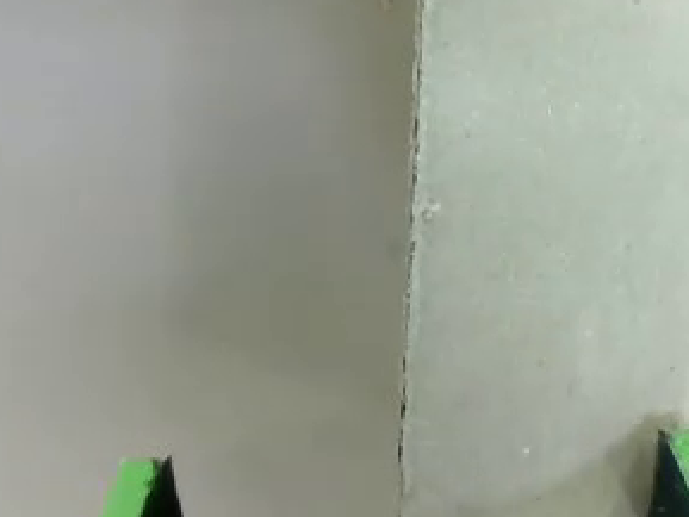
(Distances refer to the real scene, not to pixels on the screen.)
What distance is there between the spot at pixel <325, 451> and the spot at pixel <194, 158>?
Answer:
About 108 mm
Camera-to-spot at pixel <199, 1> range?
Answer:
About 260 mm
Give the depth of the spot at pixel <401, 98> relative to the camera.
Answer:
About 267 mm
How far does the camera sit from the spot at pixel <449, 25>?
Answer:
About 124 mm
Can you tell how far the spot at pixel <582, 477> is from the camera?
Answer:
About 144 mm
Quick sanity check: the spot at pixel <356, 475> more than 600 mm out from the camera? (Y/N)
Answer:
N
What's the z-distance of the spot at pixel <325, 451> from the camera?
Answer:
About 291 mm
How much distance separates the camera from the spot at pixel <194, 158>?
Answer:
About 270 mm
